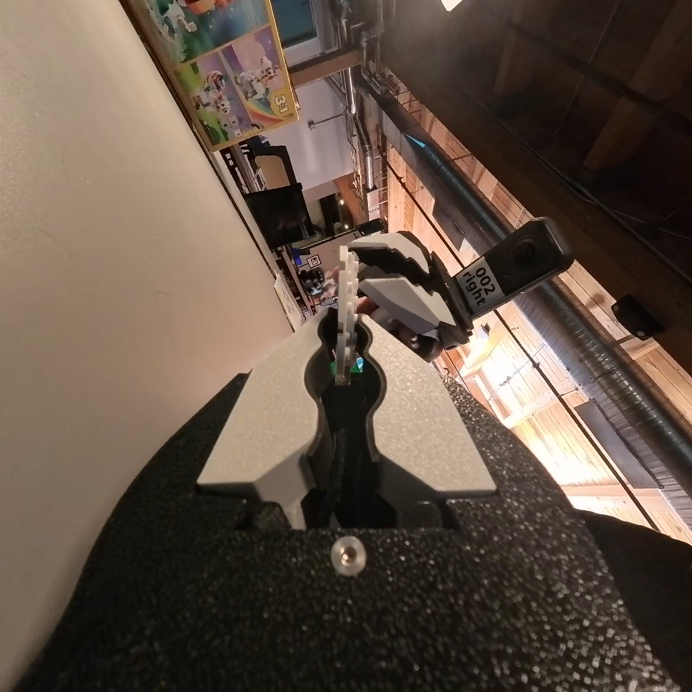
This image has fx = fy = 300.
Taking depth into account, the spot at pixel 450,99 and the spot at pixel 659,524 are 4.85 meters apart.
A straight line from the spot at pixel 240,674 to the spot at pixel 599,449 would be 3.96 meters long.
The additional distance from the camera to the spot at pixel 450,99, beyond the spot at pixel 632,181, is 0.92 meters.
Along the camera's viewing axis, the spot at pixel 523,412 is 4.46 meters out.
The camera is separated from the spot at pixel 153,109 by 0.25 meters.
